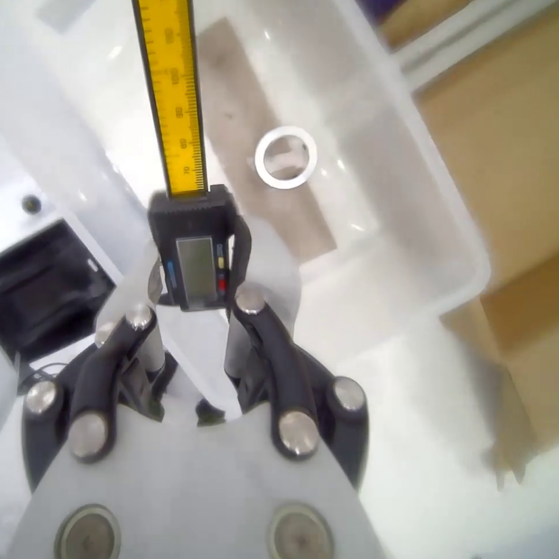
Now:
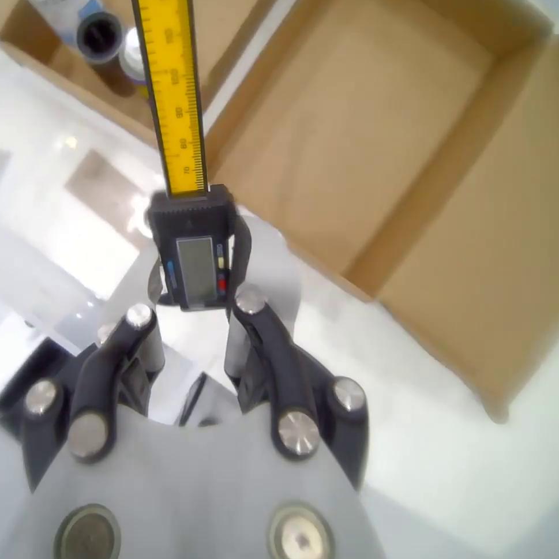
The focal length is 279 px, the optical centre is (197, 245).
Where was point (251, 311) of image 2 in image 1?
moved
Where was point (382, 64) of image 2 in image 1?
out of view
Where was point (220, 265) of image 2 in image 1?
moved
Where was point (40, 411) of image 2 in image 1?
on the gripper
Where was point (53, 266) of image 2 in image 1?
[113, 170]
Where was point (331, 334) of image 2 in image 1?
[402, 365]
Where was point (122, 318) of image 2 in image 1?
on the gripper
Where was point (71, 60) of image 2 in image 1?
out of view
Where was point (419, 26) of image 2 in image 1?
out of view
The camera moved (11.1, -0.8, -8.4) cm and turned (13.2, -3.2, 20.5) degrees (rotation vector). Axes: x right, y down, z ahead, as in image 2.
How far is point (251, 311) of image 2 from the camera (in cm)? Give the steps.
Match in image 1: it moved, so can't triangulate
Depth by eye ≈ 7.8 cm
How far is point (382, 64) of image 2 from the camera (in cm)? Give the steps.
Match in image 1: out of view, so can't triangulate
Depth by eye ≈ 28.8 cm
